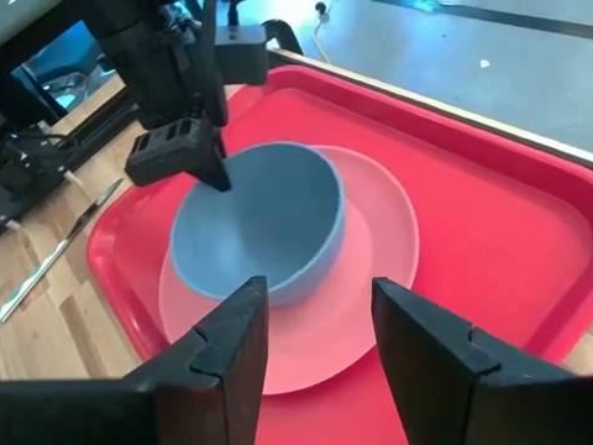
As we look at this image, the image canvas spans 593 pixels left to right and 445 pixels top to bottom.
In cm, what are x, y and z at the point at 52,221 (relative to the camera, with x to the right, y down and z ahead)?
(-34.9, -0.1, 56.2)

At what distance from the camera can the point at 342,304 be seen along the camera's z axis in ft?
1.092

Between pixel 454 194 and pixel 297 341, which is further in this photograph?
pixel 454 194

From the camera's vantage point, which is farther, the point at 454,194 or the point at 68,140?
the point at 68,140

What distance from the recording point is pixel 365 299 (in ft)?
1.076

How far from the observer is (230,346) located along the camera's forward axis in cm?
6.7

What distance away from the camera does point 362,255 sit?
351 millimetres

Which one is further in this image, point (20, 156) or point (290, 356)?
point (20, 156)

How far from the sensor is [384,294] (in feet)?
0.306

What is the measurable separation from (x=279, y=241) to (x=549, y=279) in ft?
0.703

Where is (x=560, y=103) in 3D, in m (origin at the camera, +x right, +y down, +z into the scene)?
(0.914, -0.413, 1.404)

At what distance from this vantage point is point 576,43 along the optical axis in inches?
60.47

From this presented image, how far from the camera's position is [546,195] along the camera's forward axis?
0.329m

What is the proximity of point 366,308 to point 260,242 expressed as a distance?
114mm

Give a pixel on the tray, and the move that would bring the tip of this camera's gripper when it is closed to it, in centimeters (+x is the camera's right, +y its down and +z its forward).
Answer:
[528, 235], offset (17.3, -0.9, 20.7)

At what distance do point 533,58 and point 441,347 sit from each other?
186.4 cm

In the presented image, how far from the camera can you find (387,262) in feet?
1.105

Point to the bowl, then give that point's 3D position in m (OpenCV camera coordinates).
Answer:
(255,229), at (-0.039, 0.006, 0.375)

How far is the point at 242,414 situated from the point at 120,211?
1.551 feet
